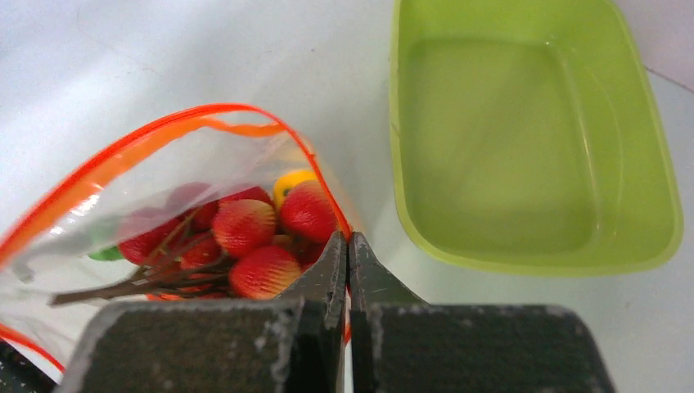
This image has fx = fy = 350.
camera to the surface at 501,66 distance pls
Roughly is fine.
Answer:
Close to 472 mm.
The surface at 588,332 closer than the surface at 294,105?
Answer:
yep
Checking: how far is the surface at 70,20 from my camera right now? Roughly is fine.
Answer:
About 460 mm.
Let me know the depth of the surface at 588,106. Roughly is fine.
Answer:
Looks like 439 mm.
